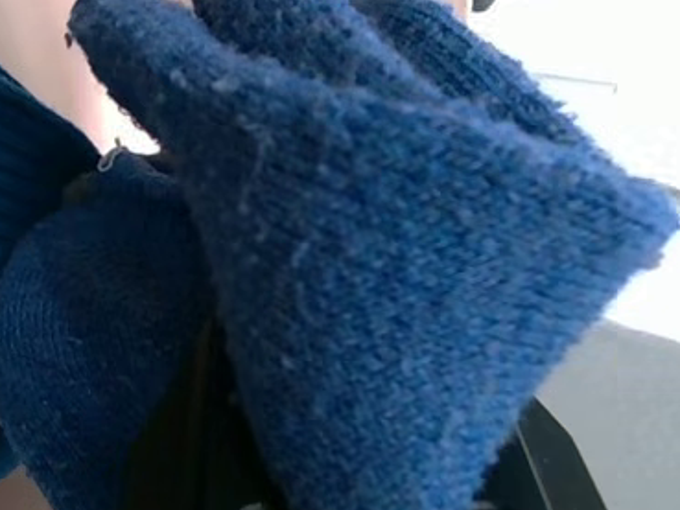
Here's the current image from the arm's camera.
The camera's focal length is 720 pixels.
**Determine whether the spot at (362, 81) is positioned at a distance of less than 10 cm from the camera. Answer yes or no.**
Yes

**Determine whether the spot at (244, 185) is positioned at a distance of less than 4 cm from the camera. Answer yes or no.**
No

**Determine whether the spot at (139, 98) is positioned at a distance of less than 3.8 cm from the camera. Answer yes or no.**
No

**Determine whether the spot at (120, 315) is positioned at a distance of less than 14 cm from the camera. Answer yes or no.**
Yes

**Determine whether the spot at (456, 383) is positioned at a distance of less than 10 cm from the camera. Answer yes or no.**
Yes

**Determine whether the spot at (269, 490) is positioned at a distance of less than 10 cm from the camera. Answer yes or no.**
Yes

